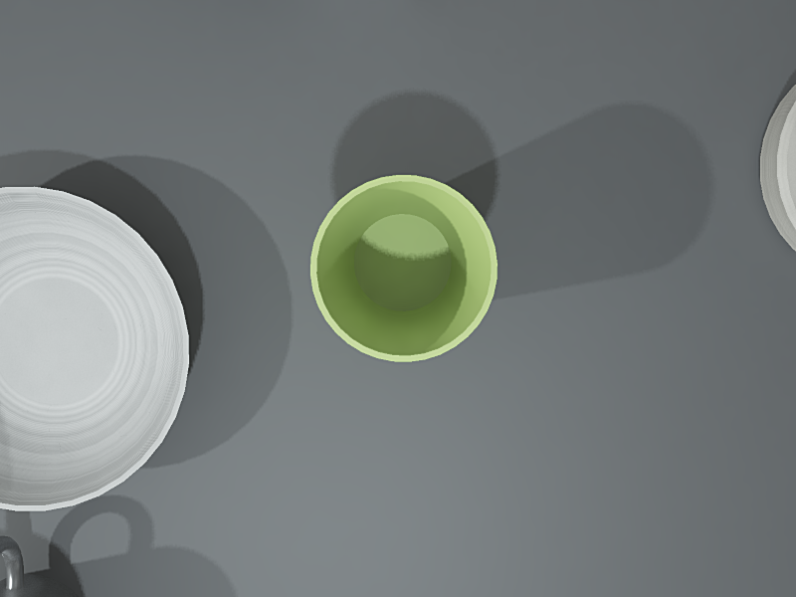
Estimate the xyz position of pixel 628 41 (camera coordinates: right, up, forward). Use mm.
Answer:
(135, 151, 593)

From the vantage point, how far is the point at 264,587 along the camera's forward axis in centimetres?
61.3

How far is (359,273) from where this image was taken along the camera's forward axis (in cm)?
59.7

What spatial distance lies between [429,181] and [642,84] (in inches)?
7.14

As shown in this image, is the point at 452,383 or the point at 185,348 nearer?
the point at 185,348

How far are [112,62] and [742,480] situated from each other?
1.476ft

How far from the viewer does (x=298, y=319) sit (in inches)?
23.73

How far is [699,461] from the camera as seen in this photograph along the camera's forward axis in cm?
60.8

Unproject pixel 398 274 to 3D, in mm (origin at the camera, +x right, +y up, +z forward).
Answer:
(0, 14, 597)

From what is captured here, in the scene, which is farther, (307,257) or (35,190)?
(307,257)

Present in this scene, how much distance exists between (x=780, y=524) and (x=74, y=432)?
42.7 centimetres

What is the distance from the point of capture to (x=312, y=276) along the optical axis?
49.0 cm

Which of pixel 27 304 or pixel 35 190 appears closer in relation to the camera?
pixel 35 190

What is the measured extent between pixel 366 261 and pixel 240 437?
0.131 m

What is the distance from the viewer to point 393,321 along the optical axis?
56.7 cm

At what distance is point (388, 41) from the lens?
59.2 cm

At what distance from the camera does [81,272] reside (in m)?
0.596
